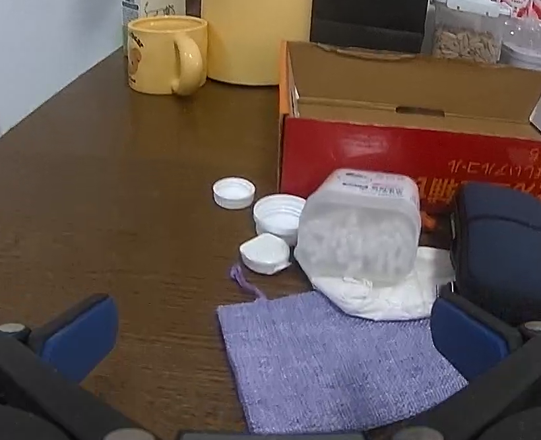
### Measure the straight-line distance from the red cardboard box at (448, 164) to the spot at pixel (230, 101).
11.2 in.

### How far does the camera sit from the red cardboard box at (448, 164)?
13.0 in.

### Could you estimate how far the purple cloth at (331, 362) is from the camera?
9.1 in.

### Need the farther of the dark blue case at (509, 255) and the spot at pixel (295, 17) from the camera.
The spot at pixel (295, 17).

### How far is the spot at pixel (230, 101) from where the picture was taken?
21.2 in.

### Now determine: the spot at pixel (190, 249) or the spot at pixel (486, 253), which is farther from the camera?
The spot at pixel (190, 249).

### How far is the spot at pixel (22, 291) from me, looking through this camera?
10.5 in.

